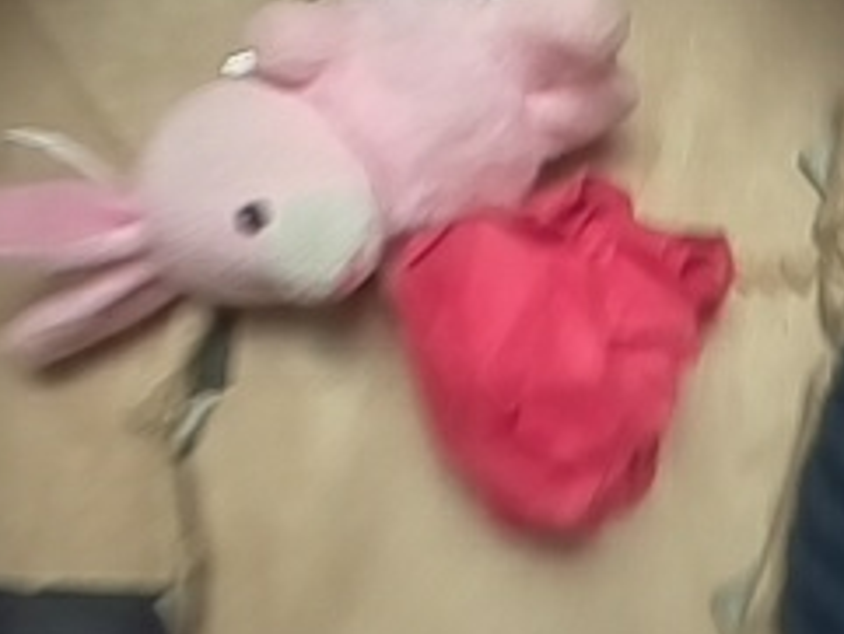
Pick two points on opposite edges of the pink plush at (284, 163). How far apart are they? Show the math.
Real size ≈ 4.2 cm
Edge pixels: (235, 69), (350, 289)
Apparent size = sqrt((350 - 235)^2 + (289 - 69)^2) = 248 px
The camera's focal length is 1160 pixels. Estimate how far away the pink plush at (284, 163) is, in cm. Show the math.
Distance from the camera = focal length * real size / apparent size = 1160 * 4.2 / 248 = 19.6 cm
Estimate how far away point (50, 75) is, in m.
0.214
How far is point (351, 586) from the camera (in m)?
0.208
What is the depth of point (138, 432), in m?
0.205
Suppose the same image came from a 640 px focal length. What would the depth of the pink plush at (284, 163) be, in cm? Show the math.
Distance from the camera = focal length * real size / apparent size = 640 * 4.2 / 248 = 10.8 cm
